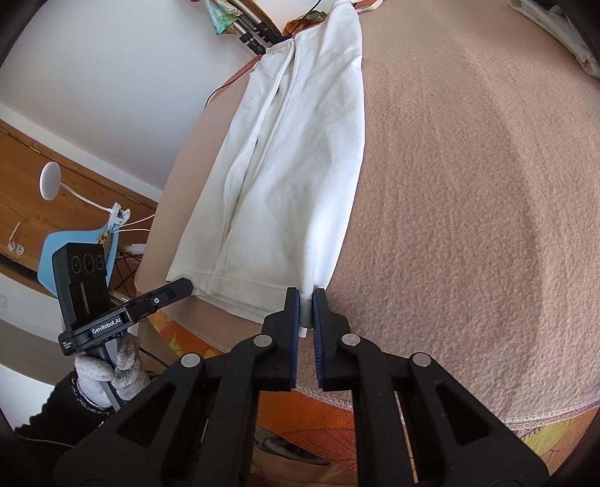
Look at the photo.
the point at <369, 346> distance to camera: 2.9 inches
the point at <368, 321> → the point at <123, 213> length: 33.4 inches
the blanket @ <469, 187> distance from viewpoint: 3.9 inches
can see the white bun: No
